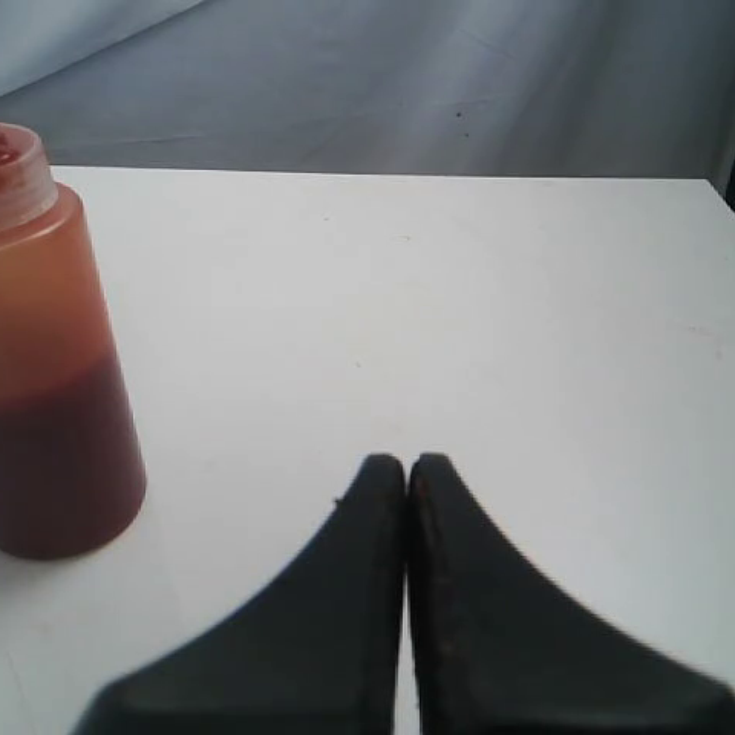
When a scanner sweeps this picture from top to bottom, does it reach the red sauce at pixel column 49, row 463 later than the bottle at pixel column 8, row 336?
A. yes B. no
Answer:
A. yes
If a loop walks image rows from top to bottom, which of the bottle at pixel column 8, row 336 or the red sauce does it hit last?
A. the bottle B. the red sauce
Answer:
B. the red sauce
